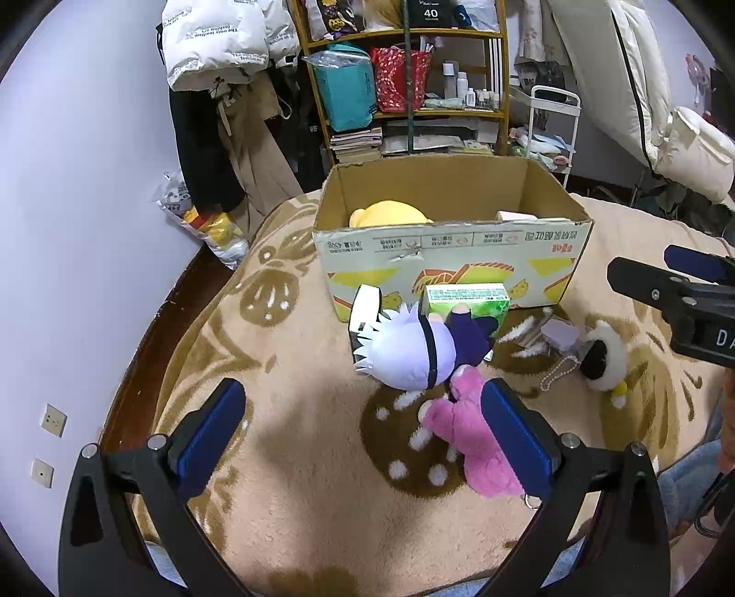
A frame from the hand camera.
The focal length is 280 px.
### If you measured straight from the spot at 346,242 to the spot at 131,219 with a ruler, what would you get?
roughly 983 mm

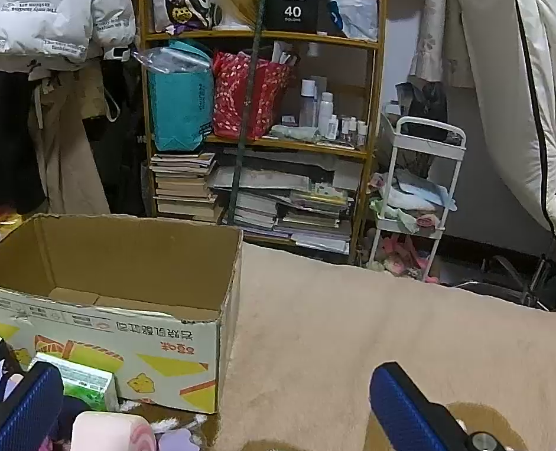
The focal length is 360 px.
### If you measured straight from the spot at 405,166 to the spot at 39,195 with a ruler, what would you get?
roughly 1163 mm

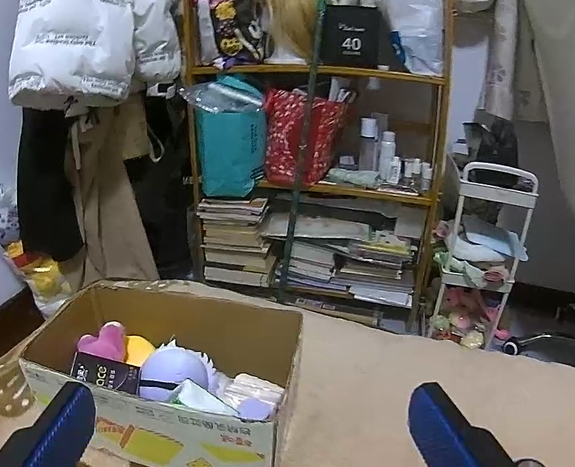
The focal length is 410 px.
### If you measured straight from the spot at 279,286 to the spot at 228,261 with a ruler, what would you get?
roughly 174 mm

